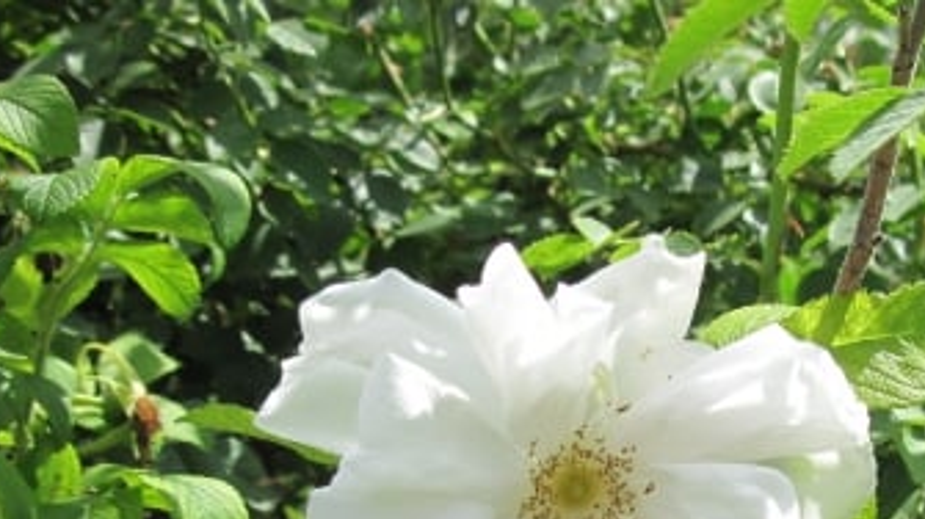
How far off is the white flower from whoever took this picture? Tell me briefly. Roughly 409 millimetres.
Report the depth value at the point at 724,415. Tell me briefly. It's roughly 396 millimetres from the lens.
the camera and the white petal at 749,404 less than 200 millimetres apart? No
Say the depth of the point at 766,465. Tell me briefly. Roughly 403 millimetres from the viewpoint.
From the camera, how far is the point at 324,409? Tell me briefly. Close to 394 millimetres.
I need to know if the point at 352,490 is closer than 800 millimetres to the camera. Yes
